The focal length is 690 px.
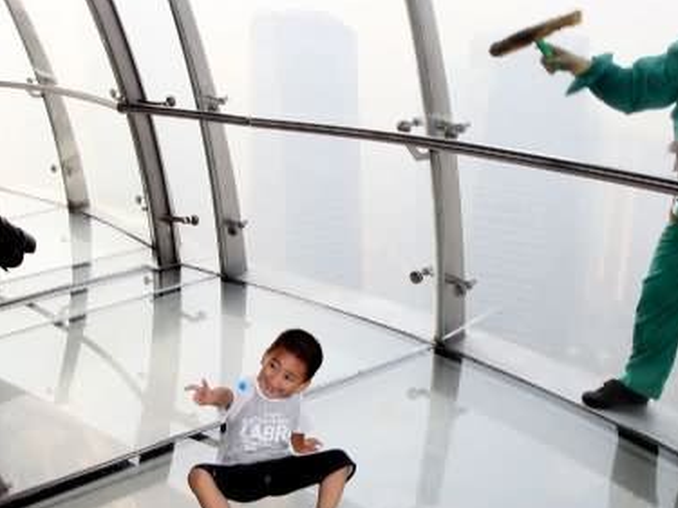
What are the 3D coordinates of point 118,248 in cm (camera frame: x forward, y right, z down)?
(485, -156, -4)

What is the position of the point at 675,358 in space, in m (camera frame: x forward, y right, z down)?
(2.58, 1.26, 0.39)

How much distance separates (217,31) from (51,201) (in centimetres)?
287

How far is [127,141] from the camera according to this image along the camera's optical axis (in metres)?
4.54

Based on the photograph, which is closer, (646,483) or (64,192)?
(646,483)

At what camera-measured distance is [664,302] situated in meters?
2.47

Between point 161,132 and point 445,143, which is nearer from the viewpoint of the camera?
point 445,143

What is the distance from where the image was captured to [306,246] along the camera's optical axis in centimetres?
427

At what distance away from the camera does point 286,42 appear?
3.66 meters

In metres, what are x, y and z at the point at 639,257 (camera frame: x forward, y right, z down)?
(2.61, 1.14, 0.01)

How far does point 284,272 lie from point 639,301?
2245 millimetres

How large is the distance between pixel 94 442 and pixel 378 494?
109 cm

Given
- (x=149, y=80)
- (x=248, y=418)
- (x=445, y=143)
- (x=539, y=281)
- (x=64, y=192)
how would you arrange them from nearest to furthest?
(x=248, y=418) → (x=445, y=143) → (x=539, y=281) → (x=149, y=80) → (x=64, y=192)

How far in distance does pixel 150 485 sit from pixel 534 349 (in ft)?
5.94

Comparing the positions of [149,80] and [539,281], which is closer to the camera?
[539,281]

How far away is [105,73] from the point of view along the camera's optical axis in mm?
4249

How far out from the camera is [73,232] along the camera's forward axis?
5.23 metres

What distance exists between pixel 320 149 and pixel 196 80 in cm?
80

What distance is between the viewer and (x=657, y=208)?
251cm

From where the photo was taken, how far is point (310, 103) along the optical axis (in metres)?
3.26

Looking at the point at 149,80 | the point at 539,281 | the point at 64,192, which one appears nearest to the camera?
the point at 539,281

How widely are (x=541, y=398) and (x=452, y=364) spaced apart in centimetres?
44

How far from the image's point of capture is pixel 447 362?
3144 millimetres
